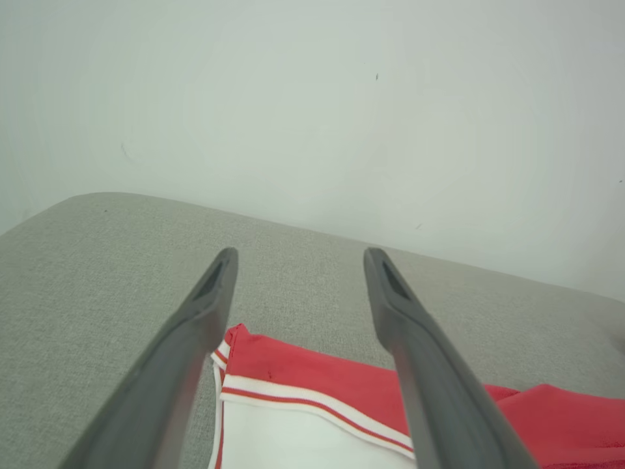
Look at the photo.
range to the point at (533,40) (inches): 20
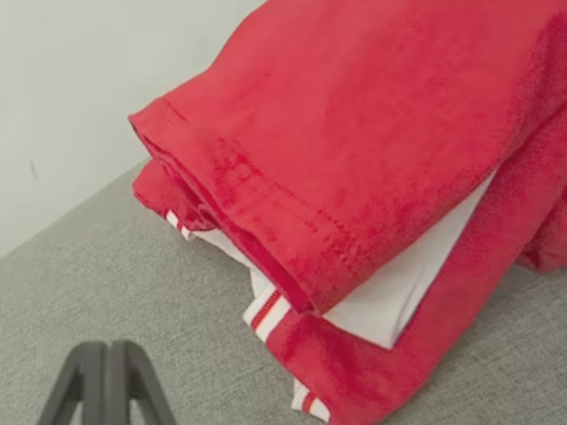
range to the point at (67,130) (inches): 22
